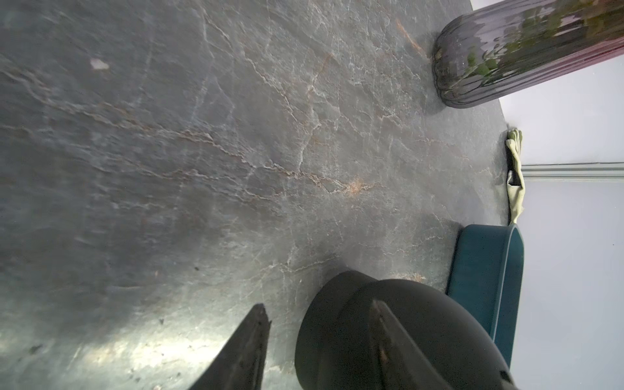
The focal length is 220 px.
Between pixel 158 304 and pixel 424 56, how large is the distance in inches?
13.05

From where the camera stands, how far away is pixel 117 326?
99 millimetres

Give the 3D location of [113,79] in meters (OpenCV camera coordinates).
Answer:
(-0.087, -0.046, 0.095)

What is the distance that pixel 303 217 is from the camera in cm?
16.2

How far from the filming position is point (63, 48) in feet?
0.279

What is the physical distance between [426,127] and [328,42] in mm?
170

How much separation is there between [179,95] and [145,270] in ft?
0.269

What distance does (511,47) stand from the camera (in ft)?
0.754

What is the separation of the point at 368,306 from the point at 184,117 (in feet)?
0.479

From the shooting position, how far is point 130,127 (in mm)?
99

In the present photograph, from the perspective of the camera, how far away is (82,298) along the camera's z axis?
0.301 ft

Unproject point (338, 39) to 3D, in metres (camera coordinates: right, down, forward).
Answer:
(0.019, -0.114, 0.174)

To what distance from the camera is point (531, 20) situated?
215mm

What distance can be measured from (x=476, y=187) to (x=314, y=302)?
1.307 feet

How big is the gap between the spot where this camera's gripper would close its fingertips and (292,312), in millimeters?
74

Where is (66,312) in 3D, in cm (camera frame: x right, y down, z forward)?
(-10.1, 4.6, 8.9)

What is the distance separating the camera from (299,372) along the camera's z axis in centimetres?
16.2

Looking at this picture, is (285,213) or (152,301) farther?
(285,213)

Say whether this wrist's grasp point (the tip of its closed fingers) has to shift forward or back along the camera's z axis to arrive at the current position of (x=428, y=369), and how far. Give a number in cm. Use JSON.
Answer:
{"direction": "back", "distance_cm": 3.4}

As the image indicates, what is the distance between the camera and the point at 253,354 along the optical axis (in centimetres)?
7.6

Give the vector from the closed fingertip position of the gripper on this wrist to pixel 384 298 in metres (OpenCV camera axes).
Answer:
(0.045, 0.013, 0.046)

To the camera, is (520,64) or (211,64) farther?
(520,64)

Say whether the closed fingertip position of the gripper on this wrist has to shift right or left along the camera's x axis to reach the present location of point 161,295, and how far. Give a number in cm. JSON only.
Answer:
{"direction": "left", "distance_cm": 7.7}

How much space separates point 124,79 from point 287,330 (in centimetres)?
16.5

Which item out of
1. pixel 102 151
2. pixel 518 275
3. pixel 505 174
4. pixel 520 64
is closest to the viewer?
pixel 102 151

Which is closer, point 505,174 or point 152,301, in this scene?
point 152,301

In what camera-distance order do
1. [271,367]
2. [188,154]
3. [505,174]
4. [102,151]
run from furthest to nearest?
[505,174] > [271,367] > [188,154] > [102,151]
